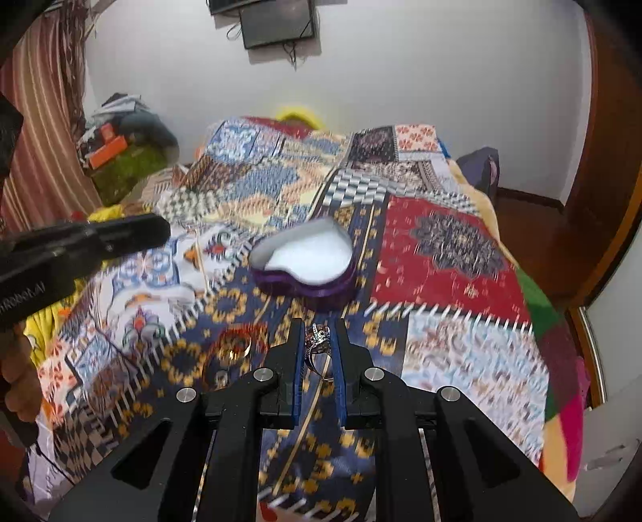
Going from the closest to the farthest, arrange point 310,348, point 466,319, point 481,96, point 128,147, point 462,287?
1. point 310,348
2. point 466,319
3. point 462,287
4. point 481,96
5. point 128,147

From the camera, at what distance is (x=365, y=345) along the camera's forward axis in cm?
16.8

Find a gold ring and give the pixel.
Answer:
(235, 350)

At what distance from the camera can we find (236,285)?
0.820 ft

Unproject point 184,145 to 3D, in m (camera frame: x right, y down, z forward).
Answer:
(-0.926, -0.870, 1.476)

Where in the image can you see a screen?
(277, 22)

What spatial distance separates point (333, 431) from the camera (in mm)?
128

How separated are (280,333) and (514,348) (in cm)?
19.1

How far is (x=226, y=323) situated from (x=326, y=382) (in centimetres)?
10.7

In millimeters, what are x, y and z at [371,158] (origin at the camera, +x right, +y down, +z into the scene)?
(161, -292, 623)

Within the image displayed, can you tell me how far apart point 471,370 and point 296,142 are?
649 millimetres

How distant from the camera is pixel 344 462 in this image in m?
0.110

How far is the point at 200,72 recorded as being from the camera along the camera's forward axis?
108.5 cm

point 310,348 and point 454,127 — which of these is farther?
point 454,127

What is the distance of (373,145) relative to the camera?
2.122ft

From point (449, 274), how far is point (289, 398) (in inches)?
7.49

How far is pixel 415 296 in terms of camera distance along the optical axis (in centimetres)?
19.3

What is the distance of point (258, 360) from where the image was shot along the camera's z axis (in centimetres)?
17.9

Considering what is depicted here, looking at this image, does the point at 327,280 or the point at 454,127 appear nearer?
the point at 327,280

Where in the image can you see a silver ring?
(316,341)
